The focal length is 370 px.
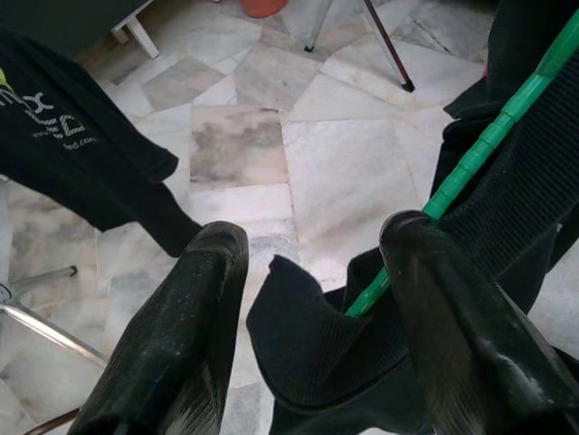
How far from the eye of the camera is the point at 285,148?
109.6 cm

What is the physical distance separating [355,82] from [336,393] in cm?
116.4

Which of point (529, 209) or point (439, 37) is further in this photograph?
point (439, 37)

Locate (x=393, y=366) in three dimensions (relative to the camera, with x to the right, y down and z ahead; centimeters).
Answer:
(2.8, 4.2, 10.3)

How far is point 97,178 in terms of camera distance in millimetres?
642

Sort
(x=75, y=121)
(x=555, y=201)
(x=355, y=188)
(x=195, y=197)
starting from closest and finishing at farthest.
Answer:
(x=555, y=201)
(x=75, y=121)
(x=355, y=188)
(x=195, y=197)

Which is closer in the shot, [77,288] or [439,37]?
[77,288]

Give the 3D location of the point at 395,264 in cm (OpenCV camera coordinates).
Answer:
(2.6, 1.1, 9.1)

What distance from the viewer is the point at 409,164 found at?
973 millimetres

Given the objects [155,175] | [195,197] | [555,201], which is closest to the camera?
[555,201]

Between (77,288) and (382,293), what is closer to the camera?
(382,293)

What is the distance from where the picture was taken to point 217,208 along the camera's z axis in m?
1.052

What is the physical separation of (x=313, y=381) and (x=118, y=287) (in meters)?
1.026

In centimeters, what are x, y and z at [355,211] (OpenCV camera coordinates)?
(16.1, -1.6, 94.5)

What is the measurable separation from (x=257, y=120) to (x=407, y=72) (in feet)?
1.608

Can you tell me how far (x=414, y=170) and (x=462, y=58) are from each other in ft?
1.418

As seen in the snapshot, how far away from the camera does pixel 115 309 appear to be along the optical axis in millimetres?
978

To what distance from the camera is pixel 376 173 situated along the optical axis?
3.225 ft

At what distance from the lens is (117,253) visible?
3.500 feet

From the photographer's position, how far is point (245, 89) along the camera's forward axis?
4.137ft

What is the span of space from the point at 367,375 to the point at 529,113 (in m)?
0.082

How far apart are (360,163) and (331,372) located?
0.933m

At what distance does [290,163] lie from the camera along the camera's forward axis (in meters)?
1.064
